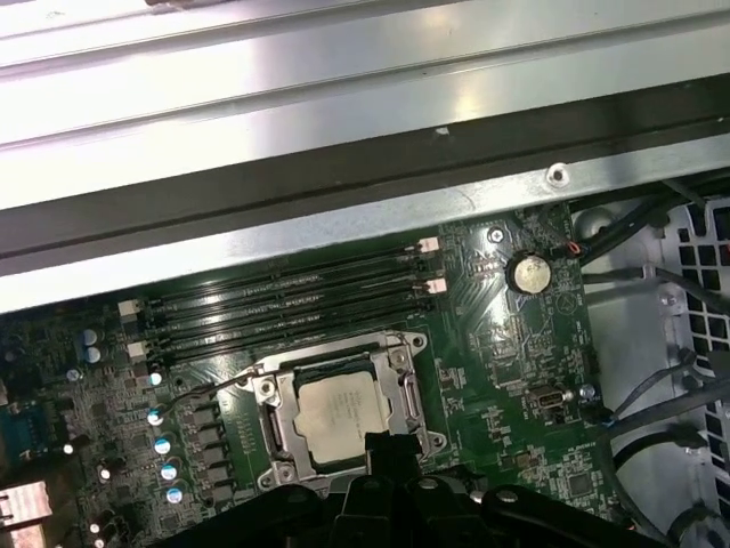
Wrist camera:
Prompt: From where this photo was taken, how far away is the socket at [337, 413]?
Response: About 23 centimetres.

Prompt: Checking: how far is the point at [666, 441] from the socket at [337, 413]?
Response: About 19 centimetres.

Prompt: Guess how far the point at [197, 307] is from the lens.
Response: About 23 centimetres.

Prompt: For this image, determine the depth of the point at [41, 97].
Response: About 24 centimetres.

